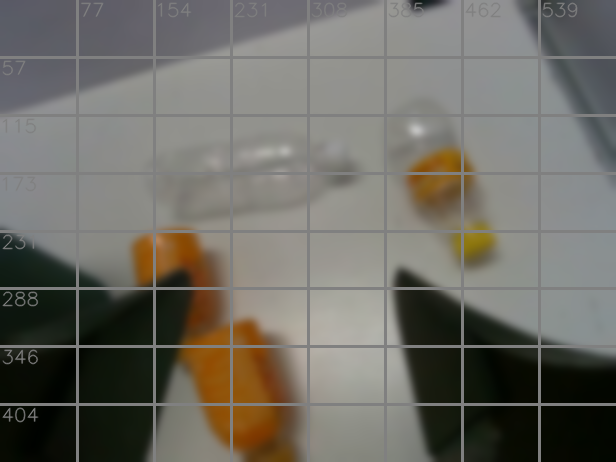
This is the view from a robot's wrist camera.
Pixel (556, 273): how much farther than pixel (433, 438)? roughly 20.6cm
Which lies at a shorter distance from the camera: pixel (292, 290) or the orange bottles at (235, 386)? the orange bottles at (235, 386)
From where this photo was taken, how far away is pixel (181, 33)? roughly 52.0cm
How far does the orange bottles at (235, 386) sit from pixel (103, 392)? roughly 20.3cm
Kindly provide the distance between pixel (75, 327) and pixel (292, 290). roughly 28.3cm
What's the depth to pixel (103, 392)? roughly 8.6cm
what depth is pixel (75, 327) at roughly 8.6cm
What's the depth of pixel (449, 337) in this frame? roughly 9.4cm
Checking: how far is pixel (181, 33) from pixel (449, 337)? roughly 56.7cm
